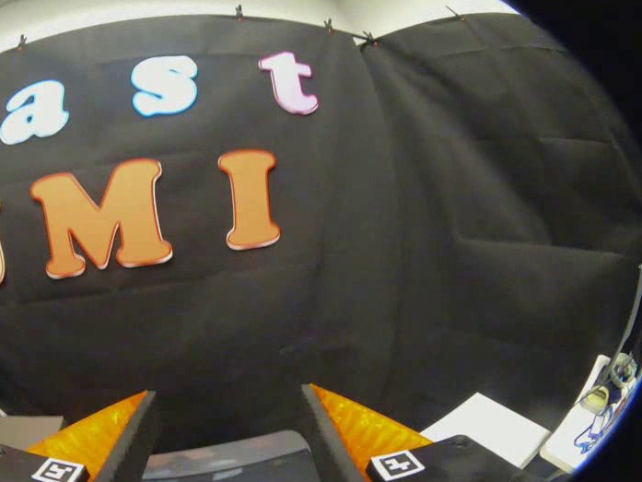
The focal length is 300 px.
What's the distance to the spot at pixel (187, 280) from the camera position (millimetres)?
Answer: 784 millimetres
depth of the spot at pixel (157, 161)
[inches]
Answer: 27.4 inches
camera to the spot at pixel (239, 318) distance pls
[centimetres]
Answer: 88.8 centimetres
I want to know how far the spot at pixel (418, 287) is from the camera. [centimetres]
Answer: 114.3 centimetres
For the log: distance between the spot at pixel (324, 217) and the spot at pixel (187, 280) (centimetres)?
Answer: 51.2 centimetres
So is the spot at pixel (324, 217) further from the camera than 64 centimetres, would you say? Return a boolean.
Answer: true
